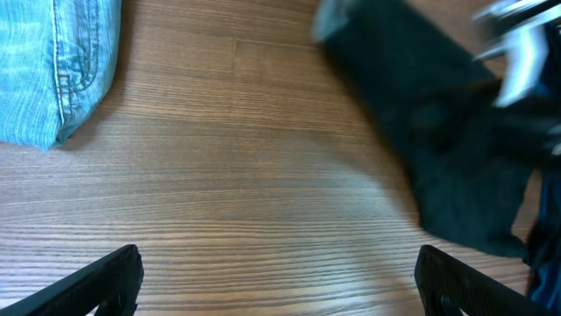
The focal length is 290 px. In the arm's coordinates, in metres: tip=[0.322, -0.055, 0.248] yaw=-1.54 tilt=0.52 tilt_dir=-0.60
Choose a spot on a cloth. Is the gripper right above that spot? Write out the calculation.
Cloth: pixel (59, 33)
Where the gripper would land: (211, 177)
Offset right in the image ≈ -0.136 m
Offset up in the image ≈ 0.135 m
Image right, in the arm's axes = (cos(yaw), sin(yaw)) = (cos(-1.54), sin(-1.54)) = (0.031, -1.000)
Image up, in the arm's axes = (-sin(yaw), cos(yaw)) = (1.000, 0.031)
Move = offset right · image right + offset up · image up = -0.136 · (0.031, -1.000) + 0.135 · (1.000, 0.031) = (0.131, 0.140) m
New position = tip + move = (0.322, -0.055) + (0.131, 0.140) = (0.453, 0.085) m
Length of the move = √(0.131² + 0.140²) = 0.192 m
Lined up (within 0.02 m)? 0.192 ≥ 0.02, so no
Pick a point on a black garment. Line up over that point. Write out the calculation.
Black garment: pixel (408, 69)
Where the gripper would land: (211, 177)
Offset right in the image ≈ 0.273 m
Offset up in the image ≈ 0.150 m
Image right, in the arm's axes = (cos(yaw), sin(yaw)) = (cos(-1.54), sin(-1.54)) = (0.031, -1.000)
Image up, in the arm's axes = (-sin(yaw), cos(yaw)) = (1.000, 0.031)
Move = offset right · image right + offset up · image up = 0.273 · (0.031, -1.000) + 0.150 · (1.000, 0.031) = (0.158, -0.268) m
New position = tip + move = (0.322, -0.055) + (0.158, -0.268) = (0.480, -0.323) m
Length of the move = √(0.158² + (-0.268)²) = 0.311 m
Lined up to begin with (within 0.02 m)? 0.311 ≥ 0.02, so no
